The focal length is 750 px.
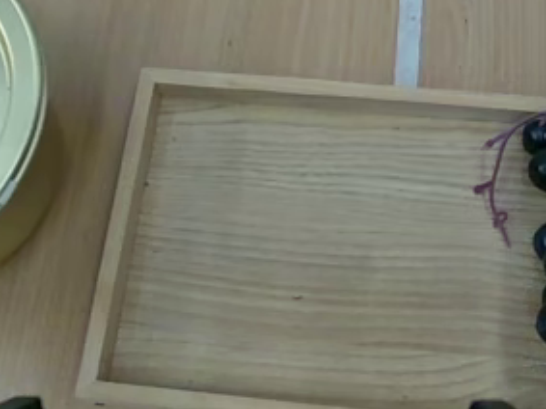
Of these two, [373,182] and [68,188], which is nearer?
[373,182]

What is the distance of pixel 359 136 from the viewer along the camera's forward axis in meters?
0.37

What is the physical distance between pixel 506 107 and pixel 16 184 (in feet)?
0.71

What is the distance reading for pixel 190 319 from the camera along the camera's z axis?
1.143 ft

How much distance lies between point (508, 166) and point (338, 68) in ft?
0.33

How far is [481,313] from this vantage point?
0.33 meters

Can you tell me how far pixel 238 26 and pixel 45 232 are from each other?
146mm

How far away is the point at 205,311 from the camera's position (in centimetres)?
34.8

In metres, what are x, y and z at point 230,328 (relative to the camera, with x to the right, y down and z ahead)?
(-0.019, 0.057, 0.344)

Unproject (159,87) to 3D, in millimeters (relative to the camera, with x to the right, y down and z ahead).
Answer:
(-55, -57, 378)

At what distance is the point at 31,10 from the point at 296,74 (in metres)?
0.15

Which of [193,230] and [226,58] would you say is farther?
[226,58]

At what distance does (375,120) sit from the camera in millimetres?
368

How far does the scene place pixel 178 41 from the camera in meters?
0.41

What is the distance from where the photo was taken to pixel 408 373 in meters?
0.33

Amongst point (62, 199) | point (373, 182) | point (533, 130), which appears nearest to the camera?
point (533, 130)

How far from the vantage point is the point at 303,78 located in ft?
1.28

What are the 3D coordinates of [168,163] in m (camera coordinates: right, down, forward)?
(-0.050, -0.020, 0.376)

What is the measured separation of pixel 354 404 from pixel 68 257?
15.6 centimetres

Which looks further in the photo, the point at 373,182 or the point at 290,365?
the point at 373,182

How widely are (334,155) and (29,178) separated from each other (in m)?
0.14

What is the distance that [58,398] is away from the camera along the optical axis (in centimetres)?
35.3

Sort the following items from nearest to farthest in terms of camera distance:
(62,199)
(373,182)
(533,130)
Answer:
1. (533,130)
2. (373,182)
3. (62,199)
